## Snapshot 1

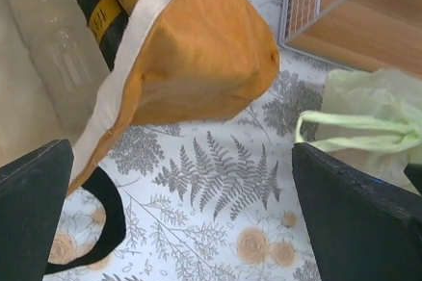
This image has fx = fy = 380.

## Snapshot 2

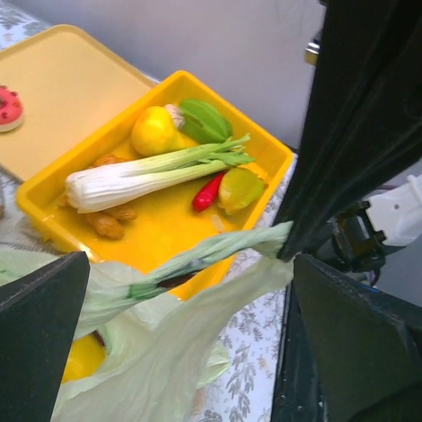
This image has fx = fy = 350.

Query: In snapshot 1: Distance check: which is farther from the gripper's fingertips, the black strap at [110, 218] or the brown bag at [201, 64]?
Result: black strap
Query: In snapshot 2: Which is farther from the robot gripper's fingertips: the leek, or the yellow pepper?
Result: yellow pepper
